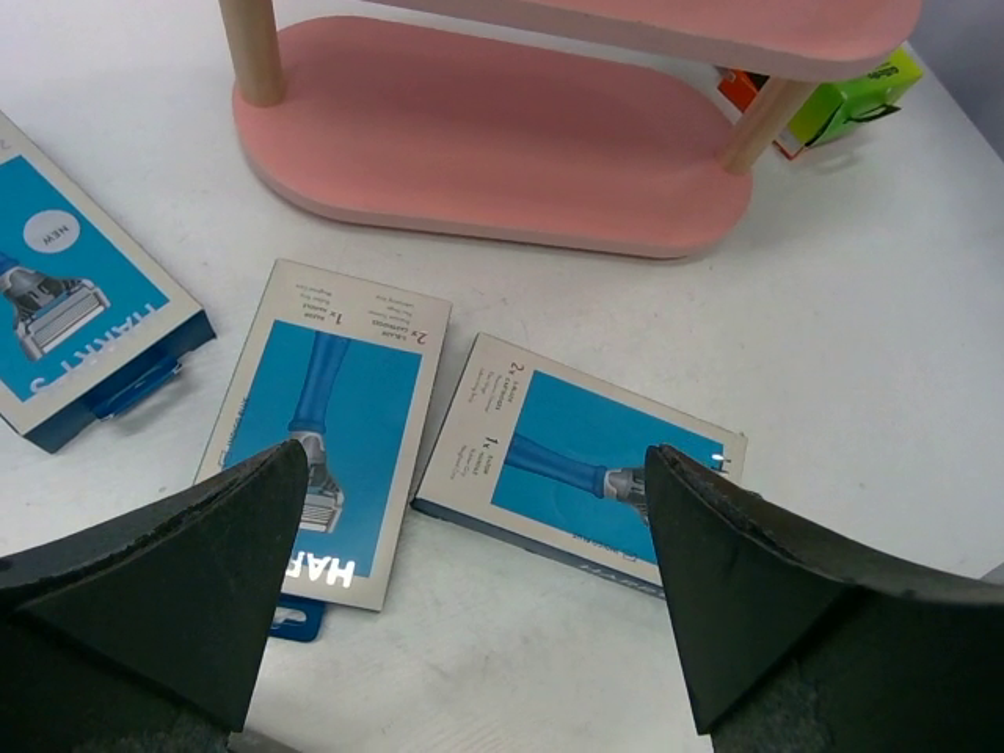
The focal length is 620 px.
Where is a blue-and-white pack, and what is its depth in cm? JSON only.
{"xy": [538, 455], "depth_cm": 36.6}
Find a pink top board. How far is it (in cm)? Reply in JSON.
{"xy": [803, 40], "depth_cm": 30.7}
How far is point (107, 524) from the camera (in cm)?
9.3
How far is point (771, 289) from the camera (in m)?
0.493
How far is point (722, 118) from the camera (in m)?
0.511
